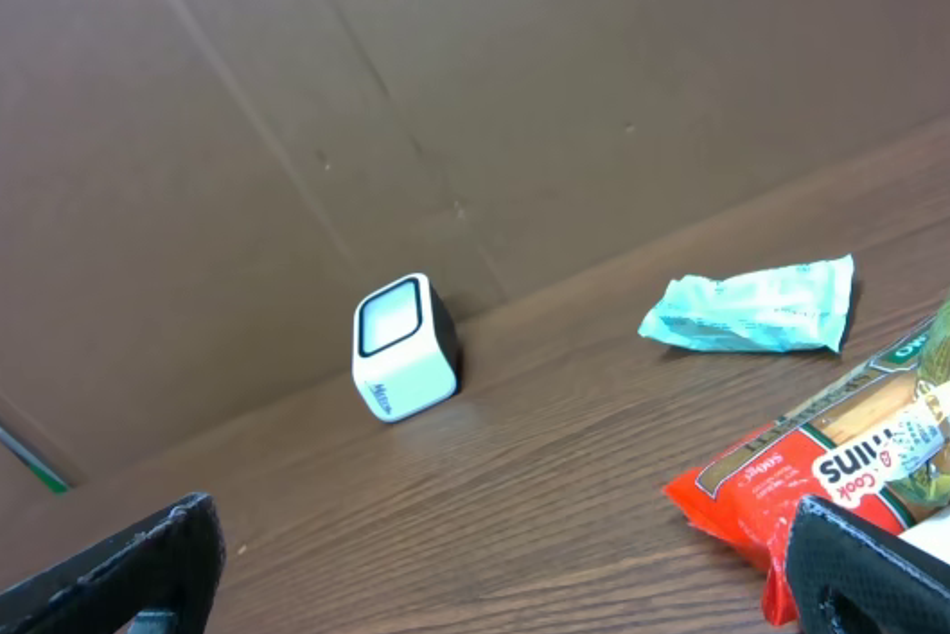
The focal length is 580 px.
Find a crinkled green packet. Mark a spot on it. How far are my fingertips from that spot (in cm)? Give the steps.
Where the fingertips would meet: pixel (501, 527), depth ~ 9.5 cm
Crinkled green packet: pixel (773, 309), depth ~ 38.0 cm
Forward = object depth - fingertip depth = 38.0 - 9.5 = 28.5 cm
Right of the fingertips ~ 17.7 cm
Down from the fingertips ~ -3.7 cm
Total distance = sqrt(forward**2 + right**2 + down**2) = sqrt(28.5**2 + 17.7**2 + (-3.7)**2) = 33.8 cm
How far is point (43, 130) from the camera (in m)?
0.64
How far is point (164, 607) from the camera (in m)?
0.08
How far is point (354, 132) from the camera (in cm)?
60.1
